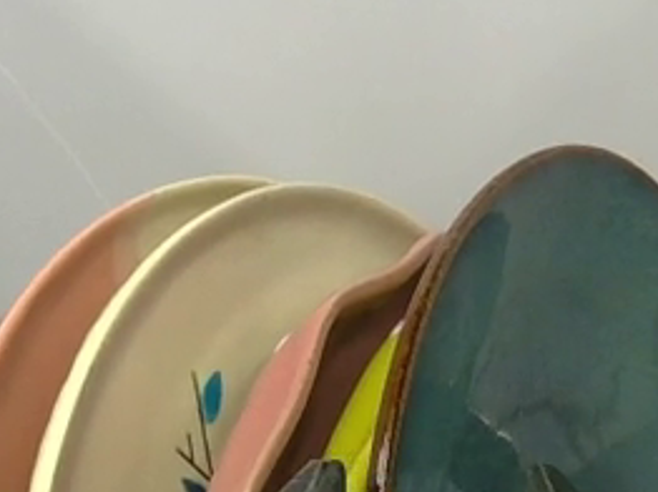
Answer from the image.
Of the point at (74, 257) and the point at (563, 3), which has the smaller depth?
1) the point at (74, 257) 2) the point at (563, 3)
1) the point at (74, 257)
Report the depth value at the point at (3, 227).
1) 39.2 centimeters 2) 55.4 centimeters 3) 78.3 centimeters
3) 78.3 centimeters
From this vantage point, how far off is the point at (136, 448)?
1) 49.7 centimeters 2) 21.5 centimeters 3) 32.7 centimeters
2) 21.5 centimeters
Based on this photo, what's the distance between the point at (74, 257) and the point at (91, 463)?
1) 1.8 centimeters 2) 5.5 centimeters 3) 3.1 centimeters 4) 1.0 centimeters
2) 5.5 centimeters
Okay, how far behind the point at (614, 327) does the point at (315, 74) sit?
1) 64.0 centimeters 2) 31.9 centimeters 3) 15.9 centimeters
2) 31.9 centimeters
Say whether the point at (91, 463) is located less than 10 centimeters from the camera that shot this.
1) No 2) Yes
1) No
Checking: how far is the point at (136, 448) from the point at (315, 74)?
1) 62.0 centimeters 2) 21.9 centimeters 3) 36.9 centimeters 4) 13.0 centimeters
3) 36.9 centimeters
